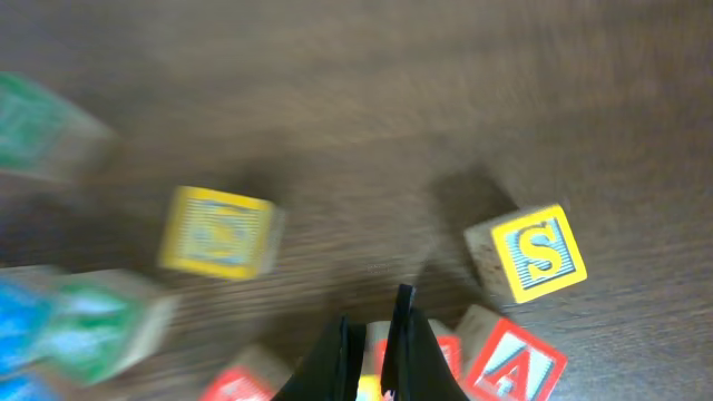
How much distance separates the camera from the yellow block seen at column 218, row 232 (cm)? 13.3 centimetres
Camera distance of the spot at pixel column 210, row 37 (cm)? 17.4 centimetres
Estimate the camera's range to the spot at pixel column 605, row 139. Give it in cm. 17.5 centimetres
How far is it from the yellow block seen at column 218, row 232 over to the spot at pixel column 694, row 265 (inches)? 8.5 inches
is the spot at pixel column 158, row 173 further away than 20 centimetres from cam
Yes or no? no
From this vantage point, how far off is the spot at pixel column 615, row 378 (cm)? 16.3 centimetres
